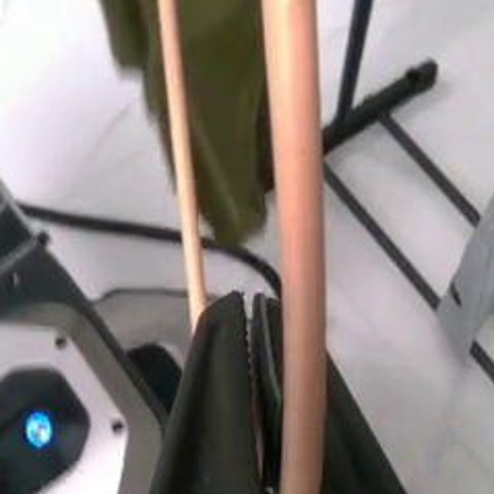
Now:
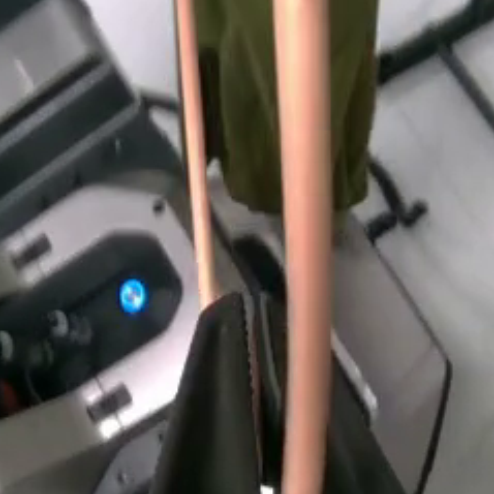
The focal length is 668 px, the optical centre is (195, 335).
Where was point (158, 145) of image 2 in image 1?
[56, 279]
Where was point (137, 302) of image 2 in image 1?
[44, 436]
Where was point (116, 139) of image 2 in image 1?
[14, 274]
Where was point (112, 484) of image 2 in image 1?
out of view
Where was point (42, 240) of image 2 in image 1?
out of view
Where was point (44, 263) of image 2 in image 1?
out of view
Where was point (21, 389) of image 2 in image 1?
out of view
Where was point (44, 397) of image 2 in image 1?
out of view
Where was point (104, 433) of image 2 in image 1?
out of view
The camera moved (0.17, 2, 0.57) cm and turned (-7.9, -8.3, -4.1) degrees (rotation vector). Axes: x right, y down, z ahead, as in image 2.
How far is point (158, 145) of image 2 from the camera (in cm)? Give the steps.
In image 1: (56, 279)
Lens distortion: small
Without the rotation = (56, 279) rotated by (7.9, 8.3, 4.1) degrees = (160, 180)
Parallax in y = 180 - 145 = 35 px
Pixels from centre = 180 - 335 = -155 px
Depth = (focal length · move down - pixels from centre · move ahead) / parallax = (668 · 2 - (-155) · 0.57) / 35 = (1336 - (-88.35)) / 35 = 1424.35 / 35 = 40.7 cm
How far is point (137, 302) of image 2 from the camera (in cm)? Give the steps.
In image 1: (44, 436)
Lens distortion: small
Without the rotation = (44, 436) rotated by (7.9, 8.3, 4.1) degrees = (141, 335)
Parallax in y = 335 - 302 = 33 px
Pixels from centre = 335 - 335 = 0 px
Depth = (focal length · move down - pixels from centre · move ahead) / parallax = (668 · 2 - 0 · 0.57) / 33 = (1336 - 0) / 33 = 1336 / 33 = 40.5 cm
